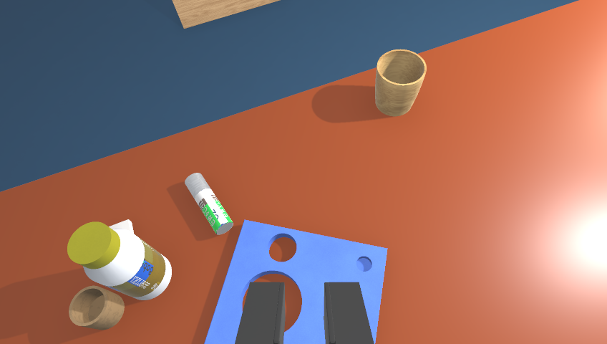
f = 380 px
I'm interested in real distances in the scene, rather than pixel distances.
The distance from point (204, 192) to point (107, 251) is 11.6cm.
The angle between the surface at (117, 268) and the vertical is 23 deg.
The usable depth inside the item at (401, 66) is 5.2cm.
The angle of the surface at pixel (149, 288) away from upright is 0 deg.
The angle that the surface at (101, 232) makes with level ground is 0 deg.
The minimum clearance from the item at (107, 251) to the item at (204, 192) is 4.9cm.
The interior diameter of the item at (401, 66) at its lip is 4.4cm.
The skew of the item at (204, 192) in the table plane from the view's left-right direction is 55 deg.
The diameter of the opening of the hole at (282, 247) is 2.6cm.
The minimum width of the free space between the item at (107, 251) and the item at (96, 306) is 0.7cm.
